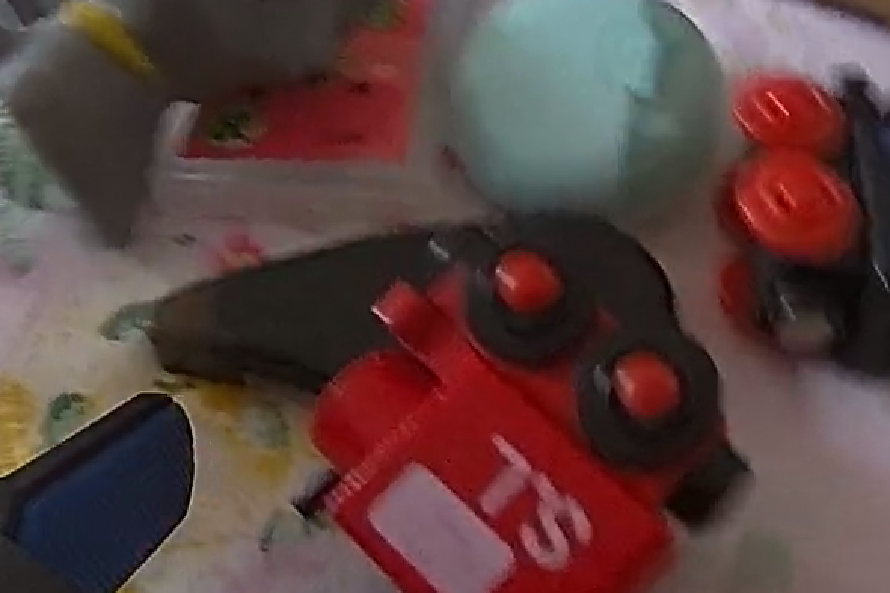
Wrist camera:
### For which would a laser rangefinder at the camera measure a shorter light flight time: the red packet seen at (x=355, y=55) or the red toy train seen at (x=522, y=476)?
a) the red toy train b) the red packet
a

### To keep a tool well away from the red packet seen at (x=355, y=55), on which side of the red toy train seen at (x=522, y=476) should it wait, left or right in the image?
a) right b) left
a

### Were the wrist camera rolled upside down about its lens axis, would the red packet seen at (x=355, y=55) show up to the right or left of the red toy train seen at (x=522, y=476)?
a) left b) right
b

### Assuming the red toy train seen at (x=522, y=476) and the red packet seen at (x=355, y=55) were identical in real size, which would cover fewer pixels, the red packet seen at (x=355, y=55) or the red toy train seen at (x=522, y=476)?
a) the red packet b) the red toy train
a

